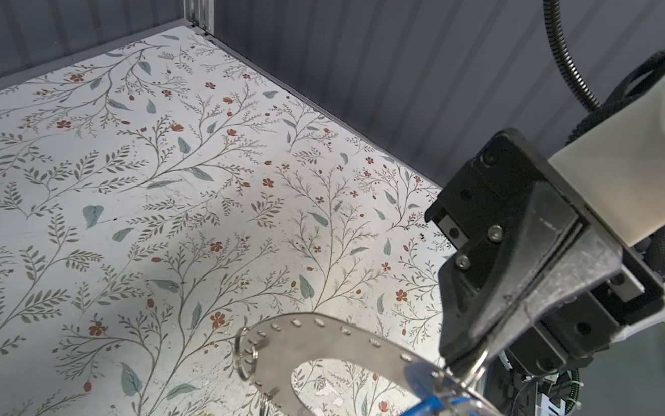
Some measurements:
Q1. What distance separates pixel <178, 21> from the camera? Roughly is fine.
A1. 73 centimeters

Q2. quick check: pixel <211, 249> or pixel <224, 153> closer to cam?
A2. pixel <211, 249>

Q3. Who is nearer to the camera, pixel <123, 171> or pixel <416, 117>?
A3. pixel <123, 171>

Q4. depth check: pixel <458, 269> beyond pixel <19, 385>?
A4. no

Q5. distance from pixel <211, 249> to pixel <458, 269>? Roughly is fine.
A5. 34 centimeters

